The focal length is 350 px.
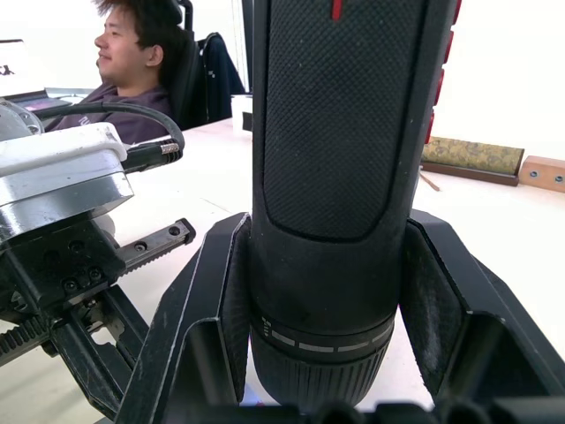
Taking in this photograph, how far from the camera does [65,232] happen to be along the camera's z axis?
0.128 metres

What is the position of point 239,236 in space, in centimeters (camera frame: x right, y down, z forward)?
(-1.0, 0.6, 8.1)

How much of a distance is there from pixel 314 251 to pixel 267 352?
0.033 meters

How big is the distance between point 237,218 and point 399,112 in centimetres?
4.6

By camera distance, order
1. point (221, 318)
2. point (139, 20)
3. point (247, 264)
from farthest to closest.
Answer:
point (139, 20) > point (247, 264) > point (221, 318)

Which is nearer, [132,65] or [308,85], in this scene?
[308,85]

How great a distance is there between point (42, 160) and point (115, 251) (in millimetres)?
51

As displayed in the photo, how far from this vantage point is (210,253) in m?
0.074

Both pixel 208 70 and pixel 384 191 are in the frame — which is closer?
pixel 384 191

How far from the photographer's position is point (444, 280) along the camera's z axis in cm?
6.4

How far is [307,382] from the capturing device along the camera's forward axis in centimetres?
8.5

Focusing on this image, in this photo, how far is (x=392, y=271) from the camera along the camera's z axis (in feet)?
0.250

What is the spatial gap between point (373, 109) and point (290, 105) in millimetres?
15

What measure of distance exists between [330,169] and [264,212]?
0.018 meters

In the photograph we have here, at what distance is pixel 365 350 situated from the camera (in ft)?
0.267

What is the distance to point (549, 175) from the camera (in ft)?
1.562

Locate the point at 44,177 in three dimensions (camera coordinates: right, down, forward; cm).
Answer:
(-7.1, -1.0, 10.4)

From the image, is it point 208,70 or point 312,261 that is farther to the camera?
point 208,70

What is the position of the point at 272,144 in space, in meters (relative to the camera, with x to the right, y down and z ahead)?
(-0.002, -0.013, 0.067)

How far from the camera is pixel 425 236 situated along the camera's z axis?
74 millimetres

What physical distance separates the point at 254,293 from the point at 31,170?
0.077 m

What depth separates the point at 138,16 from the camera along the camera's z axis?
2.822 feet

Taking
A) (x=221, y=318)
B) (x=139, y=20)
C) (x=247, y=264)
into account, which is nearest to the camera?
(x=221, y=318)
